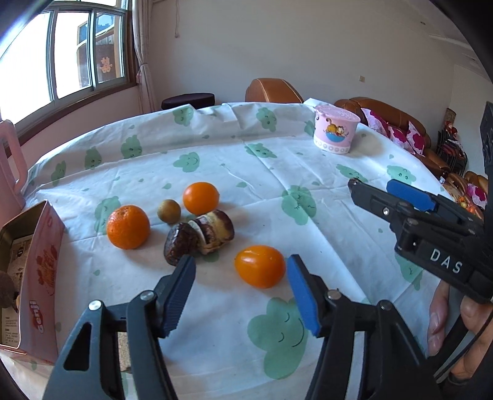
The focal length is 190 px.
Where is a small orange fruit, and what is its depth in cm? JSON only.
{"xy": [259, 270], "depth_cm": 13.1}
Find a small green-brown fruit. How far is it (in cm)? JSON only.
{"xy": [169, 210], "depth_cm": 18.6}
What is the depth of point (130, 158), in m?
0.309
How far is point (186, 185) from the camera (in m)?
0.244
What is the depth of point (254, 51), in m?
1.699
